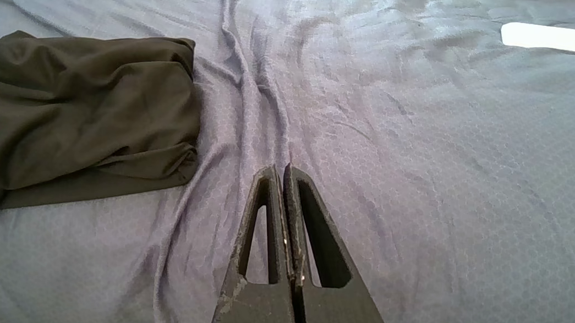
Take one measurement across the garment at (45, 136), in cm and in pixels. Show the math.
Real size: about 15.5 cm
Opposite edges: (37, 38), (52, 203)
Size in pixels = sqrt((52 - 37)^2 + (203 - 38)^2) = 166 px
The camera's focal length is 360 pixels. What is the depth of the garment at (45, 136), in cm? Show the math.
Distance from the camera = focal length * real size / size in pixels = 360 * 15.5 / 166 = 33.6 cm
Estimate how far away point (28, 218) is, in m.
0.307
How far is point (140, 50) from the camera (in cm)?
32.7
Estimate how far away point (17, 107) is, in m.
0.314
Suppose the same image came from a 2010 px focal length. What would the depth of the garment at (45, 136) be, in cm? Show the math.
Distance from the camera = focal length * real size / size in pixels = 2010 * 15.5 / 166 = 187.7 cm
